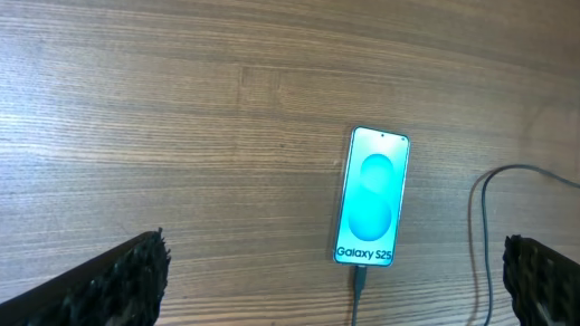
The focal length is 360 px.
### Estimate the physical length of the phone from the picture. I need it in metres. A rough figure will do.
around 0.14 m

### Where along the depth axis is the phone, counting from the camera, in metres? A rough figure will do.
around 0.39 m

